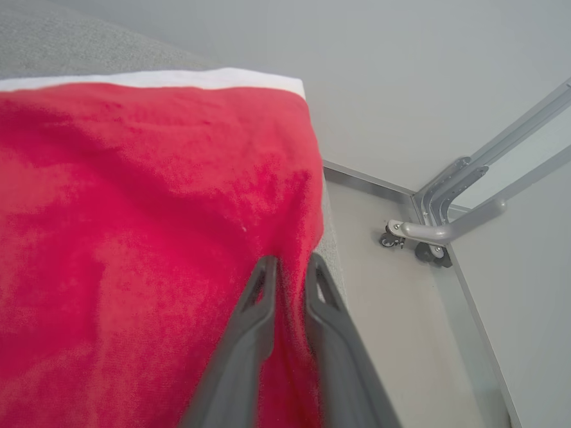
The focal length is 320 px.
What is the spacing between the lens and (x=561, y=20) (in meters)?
0.544

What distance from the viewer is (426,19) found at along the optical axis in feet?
1.791

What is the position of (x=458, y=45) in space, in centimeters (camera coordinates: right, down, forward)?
(31.2, -30.3, 58.3)

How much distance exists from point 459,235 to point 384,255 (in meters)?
0.177

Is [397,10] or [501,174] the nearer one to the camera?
[397,10]

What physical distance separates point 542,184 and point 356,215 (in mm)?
390

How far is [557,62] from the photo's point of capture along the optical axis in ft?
1.996

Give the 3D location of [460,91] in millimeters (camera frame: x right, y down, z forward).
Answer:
(358, -250, 659)

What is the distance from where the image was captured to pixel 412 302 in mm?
736

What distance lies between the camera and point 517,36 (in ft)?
1.866

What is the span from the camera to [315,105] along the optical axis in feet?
2.217

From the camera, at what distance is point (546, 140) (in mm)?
688

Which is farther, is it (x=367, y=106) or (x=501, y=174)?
(x=501, y=174)

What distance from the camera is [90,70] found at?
229 millimetres

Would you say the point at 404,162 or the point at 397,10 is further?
the point at 404,162

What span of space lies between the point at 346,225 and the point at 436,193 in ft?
0.936

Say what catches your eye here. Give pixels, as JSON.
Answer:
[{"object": "garment", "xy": [98, 235]}]

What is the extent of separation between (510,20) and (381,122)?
0.273 meters
